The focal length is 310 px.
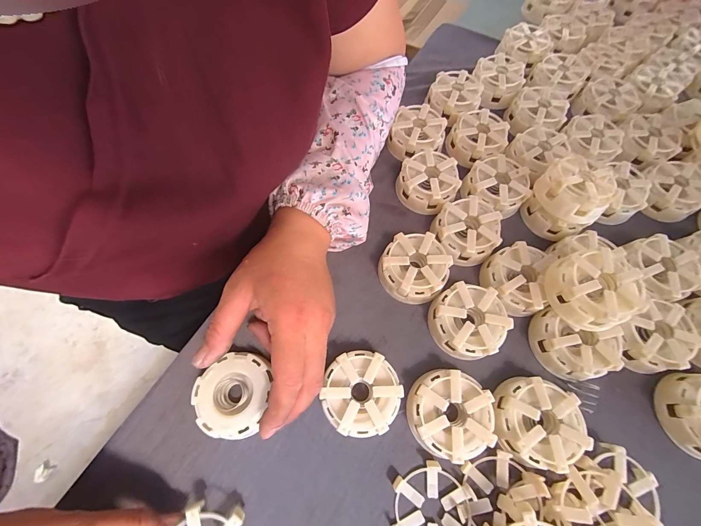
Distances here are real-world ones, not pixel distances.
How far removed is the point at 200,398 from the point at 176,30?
9.90 inches

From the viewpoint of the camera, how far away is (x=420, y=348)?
0.28 m

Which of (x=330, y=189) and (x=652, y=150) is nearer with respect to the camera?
(x=330, y=189)

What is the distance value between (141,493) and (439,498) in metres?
0.23

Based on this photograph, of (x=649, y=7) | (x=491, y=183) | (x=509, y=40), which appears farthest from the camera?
(x=649, y=7)

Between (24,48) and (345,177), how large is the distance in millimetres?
202

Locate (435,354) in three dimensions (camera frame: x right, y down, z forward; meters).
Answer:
(0.078, 0.084, 0.282)

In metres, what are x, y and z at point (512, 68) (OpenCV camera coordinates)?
(0.211, -0.252, 0.398)

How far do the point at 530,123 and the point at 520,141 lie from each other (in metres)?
0.04

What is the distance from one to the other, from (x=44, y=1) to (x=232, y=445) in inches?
11.62

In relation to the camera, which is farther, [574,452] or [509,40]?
[509,40]

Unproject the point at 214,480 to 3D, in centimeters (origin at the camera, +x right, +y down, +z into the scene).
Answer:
(-10.7, 17.0, 24.0)

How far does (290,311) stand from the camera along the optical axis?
0.22m

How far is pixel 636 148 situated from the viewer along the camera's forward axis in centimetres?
35.5

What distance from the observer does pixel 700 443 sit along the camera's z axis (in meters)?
0.24

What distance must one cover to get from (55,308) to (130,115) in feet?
3.84

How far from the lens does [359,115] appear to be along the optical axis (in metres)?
0.30

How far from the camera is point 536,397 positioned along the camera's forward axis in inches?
9.73

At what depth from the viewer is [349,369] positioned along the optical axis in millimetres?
247

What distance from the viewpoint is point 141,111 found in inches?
7.23

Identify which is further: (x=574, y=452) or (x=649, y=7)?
(x=649, y=7)

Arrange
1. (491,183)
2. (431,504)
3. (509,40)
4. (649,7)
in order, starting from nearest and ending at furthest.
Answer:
(431,504)
(491,183)
(509,40)
(649,7)

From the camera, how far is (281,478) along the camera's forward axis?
23.8 centimetres
